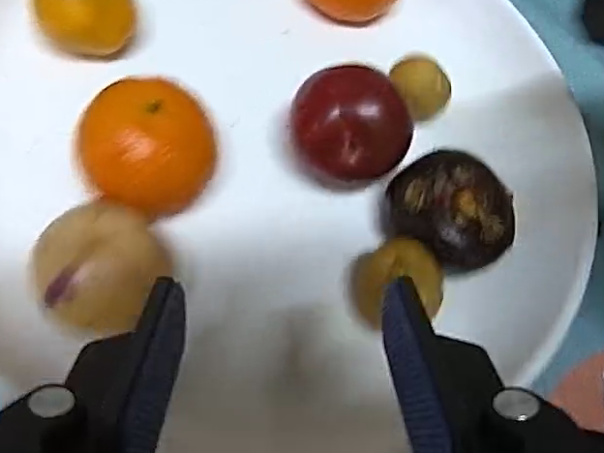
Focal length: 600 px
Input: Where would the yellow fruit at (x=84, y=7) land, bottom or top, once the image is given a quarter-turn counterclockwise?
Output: bottom
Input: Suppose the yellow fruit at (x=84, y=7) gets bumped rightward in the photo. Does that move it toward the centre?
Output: yes
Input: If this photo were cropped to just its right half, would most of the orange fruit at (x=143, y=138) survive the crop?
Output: no
